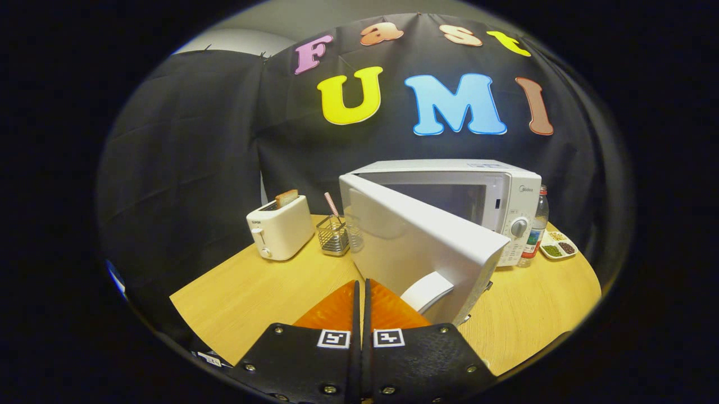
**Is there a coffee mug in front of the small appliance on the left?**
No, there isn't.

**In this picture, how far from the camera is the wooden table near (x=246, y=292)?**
13.9 inches

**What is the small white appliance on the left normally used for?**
It is a toaster, used for browning slices of bread.

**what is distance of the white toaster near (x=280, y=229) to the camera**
17.8 inches

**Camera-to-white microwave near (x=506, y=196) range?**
10.0 inches

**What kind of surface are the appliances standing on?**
They are standing on a light wood-coloured tabletop.

